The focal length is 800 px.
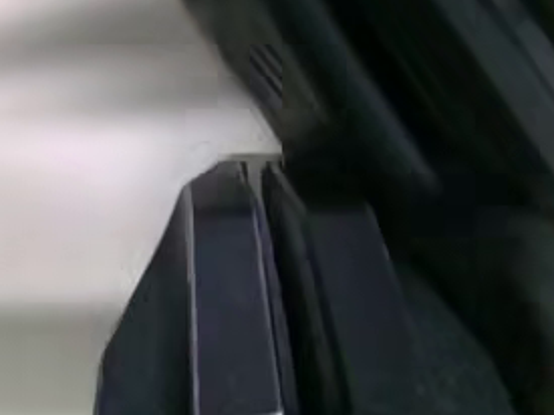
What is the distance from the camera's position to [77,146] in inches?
4.05

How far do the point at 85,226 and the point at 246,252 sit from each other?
0.037m

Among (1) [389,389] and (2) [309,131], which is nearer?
(1) [389,389]

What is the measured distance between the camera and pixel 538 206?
0.076 m

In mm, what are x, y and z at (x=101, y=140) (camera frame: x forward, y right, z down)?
(103, -23, -9)

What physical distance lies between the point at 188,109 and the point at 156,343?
46 millimetres

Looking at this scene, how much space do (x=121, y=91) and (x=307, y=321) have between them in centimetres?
5.1

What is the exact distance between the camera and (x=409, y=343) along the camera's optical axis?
6.7 cm

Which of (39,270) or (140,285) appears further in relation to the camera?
(39,270)

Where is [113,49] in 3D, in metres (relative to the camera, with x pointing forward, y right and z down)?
(0.108, -0.023, -0.022)

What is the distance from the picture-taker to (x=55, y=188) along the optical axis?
0.102m

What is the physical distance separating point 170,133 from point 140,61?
12mm

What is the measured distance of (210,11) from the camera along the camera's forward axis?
0.105 metres

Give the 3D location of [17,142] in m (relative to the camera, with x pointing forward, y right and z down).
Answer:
(0.103, -0.035, -0.009)

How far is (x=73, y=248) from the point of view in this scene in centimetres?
10.1

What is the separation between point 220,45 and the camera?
0.106m

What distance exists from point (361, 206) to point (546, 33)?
0.023 metres

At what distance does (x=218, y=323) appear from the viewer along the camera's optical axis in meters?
0.065

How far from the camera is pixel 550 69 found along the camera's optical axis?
7.5 centimetres
